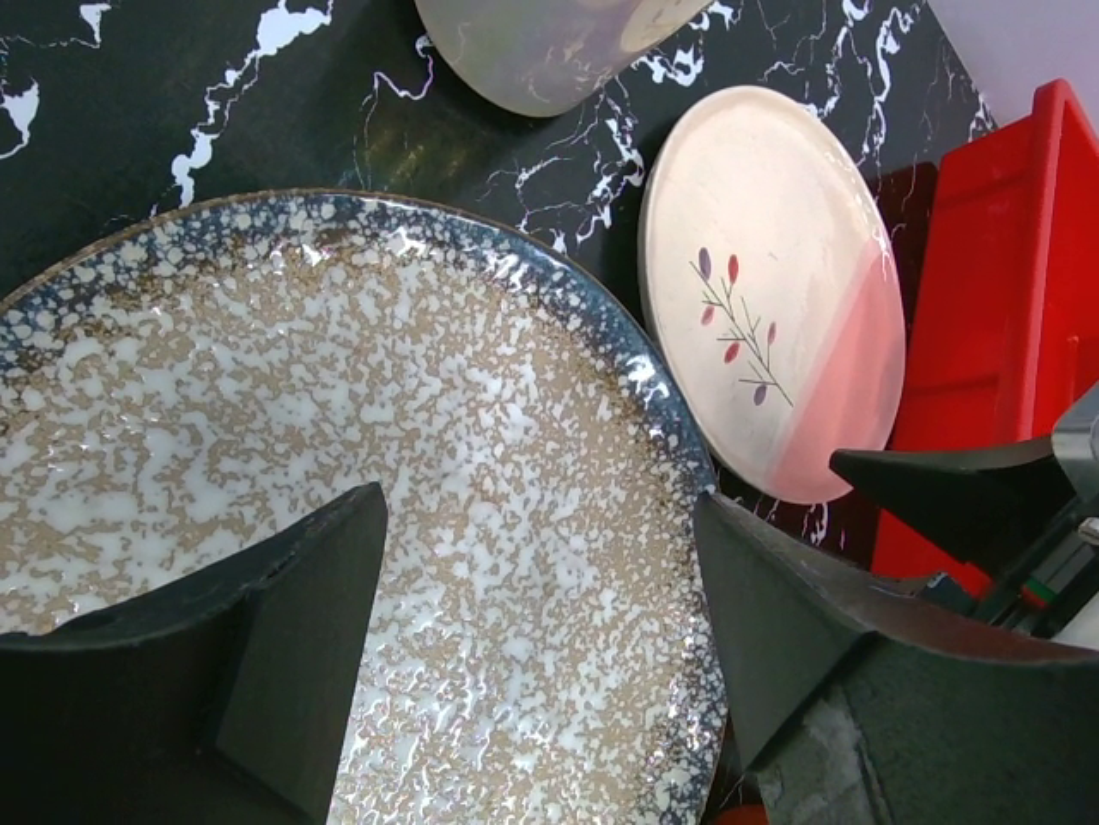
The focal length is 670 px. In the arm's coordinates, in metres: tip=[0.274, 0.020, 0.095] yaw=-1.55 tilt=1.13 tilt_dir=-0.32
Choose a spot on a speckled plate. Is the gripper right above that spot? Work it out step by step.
Speckled plate: at (242, 360)
Spot straight below the gripper: (404, 508)
Gap right in the picture ≈ -0.051 m
Gap up in the picture ≈ 0.040 m
Picture right, in the arm's axes = (cos(yaw), sin(yaw)) = (cos(-1.55), sin(-1.55)) = (0.021, -1.000)
Picture up, in the arm's axes = (-sin(yaw), cos(yaw)) = (1.000, 0.021)
Move = gap right × picture right + gap up × picture up = -0.051 × (0.021, -1.000) + 0.040 × (1.000, 0.021) = (0.039, 0.052) m
Target = tip + move = (0.274, 0.020) + (0.039, 0.052) = (0.313, 0.072) m
Distance to move = √(0.039² + 0.052²) = 0.065 m
Lined up (within 0.02 m)? 0.065 ≥ 0.02, so no
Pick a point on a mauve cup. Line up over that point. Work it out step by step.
Mauve cup: at (533, 55)
Spot straight below the gripper: (404, 508)
Gap right in the picture ≈ 0.024 m
Gap up in the picture ≈ 0.150 m
Picture right, in the arm's axes = (cos(yaw), sin(yaw)) = (cos(-1.55), sin(-1.55)) = (0.021, -1.000)
Picture up, in the arm's axes = (-sin(yaw), cos(yaw)) = (1.000, 0.021)
Move = gap right × picture right + gap up × picture up = 0.024 × (0.021, -1.000) + 0.150 × (1.000, 0.021) = (0.151, -0.021) m
Target = tip + move = (0.274, 0.020) + (0.151, -0.021) = (0.425, -0.001) m
Distance to move = √(0.151² + (-0.021)²) = 0.152 m
Lined up to begin with (within 0.02 m)? 0.152 ≥ 0.02, so no
